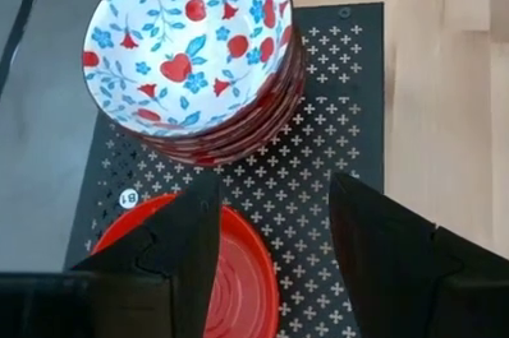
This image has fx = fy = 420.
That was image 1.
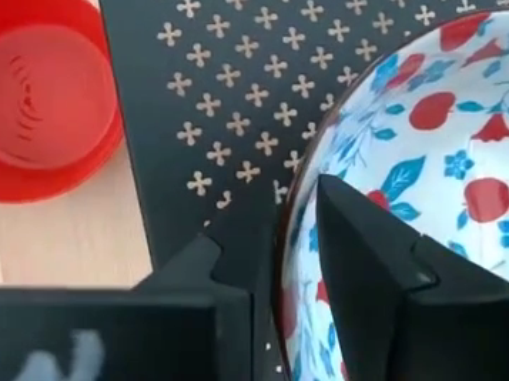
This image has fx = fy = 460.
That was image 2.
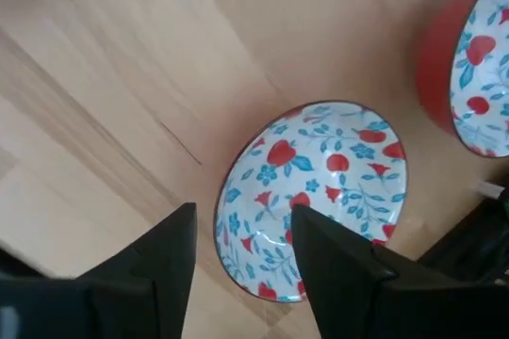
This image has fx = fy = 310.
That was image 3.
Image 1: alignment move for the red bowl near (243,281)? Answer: Move 0.9 cm to the left and 11.9 cm down to align with the red bowl near (243,281).
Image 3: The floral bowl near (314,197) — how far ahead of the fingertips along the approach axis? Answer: The floral bowl near (314,197) is 9.5 cm ahead.
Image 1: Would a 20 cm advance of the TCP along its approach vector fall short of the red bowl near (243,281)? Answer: no
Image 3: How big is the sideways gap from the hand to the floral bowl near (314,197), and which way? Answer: 5.6 cm to the right, more or less.
